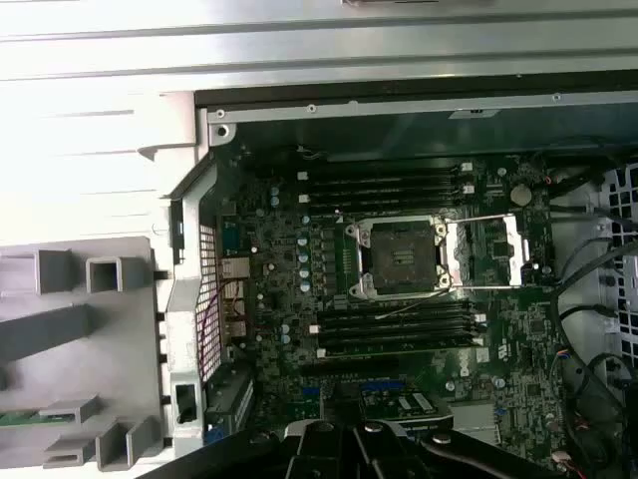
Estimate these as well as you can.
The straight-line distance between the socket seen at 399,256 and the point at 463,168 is 97 mm.
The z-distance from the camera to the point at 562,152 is 372 mm.
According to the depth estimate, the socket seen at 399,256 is 362 mm from the camera.
